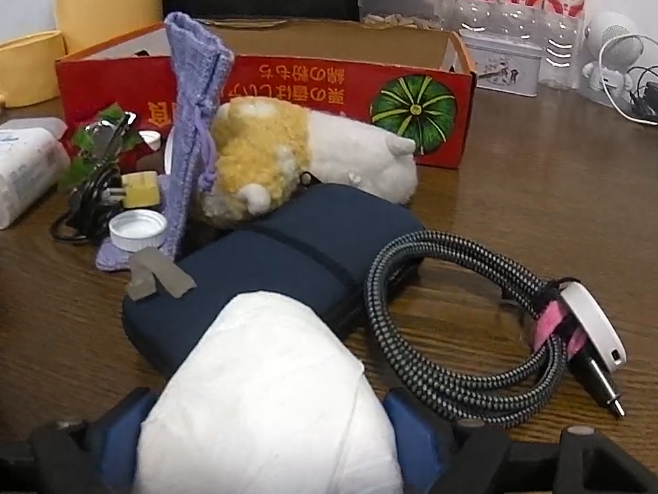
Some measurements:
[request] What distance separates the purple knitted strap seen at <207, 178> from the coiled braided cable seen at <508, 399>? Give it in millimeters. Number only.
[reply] 139
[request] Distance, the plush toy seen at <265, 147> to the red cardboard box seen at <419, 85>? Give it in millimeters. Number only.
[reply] 142
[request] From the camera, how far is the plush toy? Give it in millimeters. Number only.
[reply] 234
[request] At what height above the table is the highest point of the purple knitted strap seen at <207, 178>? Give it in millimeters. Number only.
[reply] 78
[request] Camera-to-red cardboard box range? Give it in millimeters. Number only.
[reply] 308
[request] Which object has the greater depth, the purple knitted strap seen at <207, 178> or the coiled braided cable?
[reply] purple knitted strap
